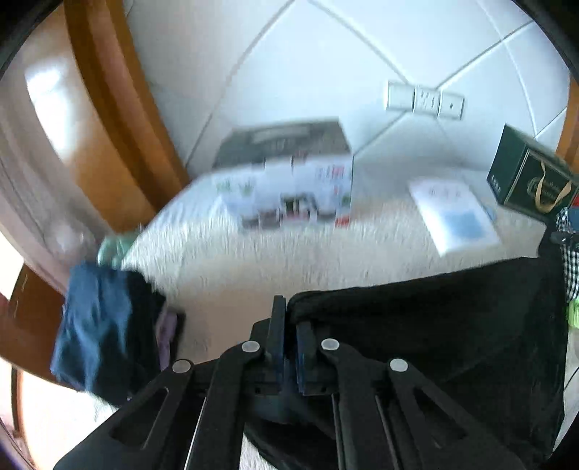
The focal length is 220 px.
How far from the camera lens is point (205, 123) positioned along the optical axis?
0.51 meters

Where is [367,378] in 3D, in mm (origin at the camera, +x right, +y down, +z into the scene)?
(25, 42, 58)

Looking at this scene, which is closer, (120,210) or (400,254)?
(400,254)

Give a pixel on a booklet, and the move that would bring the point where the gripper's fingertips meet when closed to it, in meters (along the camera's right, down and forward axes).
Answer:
(456, 217), offset (0.307, -0.086, 0.188)

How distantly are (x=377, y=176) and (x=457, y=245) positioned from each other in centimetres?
21.5

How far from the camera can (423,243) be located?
311mm

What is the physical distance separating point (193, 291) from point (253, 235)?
13.8cm

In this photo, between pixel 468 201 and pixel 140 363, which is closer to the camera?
pixel 140 363

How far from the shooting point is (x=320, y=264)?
1.054ft

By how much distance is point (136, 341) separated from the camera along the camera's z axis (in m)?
0.19

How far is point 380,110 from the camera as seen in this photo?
0.46 metres

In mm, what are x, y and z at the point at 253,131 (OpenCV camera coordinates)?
(-62, -203, 356)

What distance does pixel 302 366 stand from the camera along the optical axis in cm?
7.0

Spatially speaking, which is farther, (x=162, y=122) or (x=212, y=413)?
(x=162, y=122)

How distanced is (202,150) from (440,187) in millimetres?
626

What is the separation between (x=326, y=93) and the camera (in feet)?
1.45

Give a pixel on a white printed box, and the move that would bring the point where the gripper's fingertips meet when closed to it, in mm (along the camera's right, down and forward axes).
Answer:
[290,181], offset (2, -122, 164)

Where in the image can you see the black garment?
(434,325)

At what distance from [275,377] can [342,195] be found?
0.936ft

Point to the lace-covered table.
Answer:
(290, 253)

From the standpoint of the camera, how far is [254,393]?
2.52 inches
